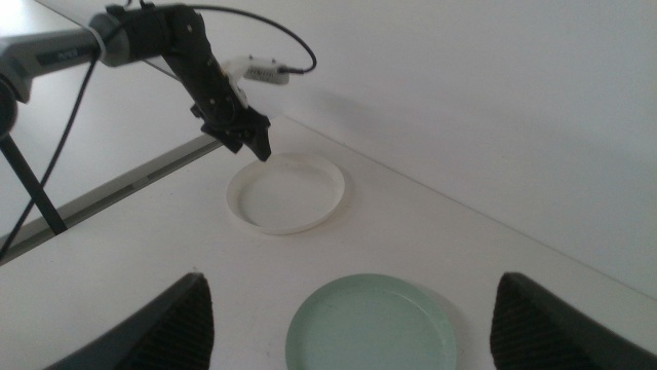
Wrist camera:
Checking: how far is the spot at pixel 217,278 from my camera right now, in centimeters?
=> 60.8
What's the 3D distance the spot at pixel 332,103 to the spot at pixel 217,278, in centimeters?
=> 35.3
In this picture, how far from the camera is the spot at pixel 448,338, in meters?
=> 0.524
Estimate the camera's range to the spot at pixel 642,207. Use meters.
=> 0.501
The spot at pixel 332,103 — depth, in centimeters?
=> 79.3
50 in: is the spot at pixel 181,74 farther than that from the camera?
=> no
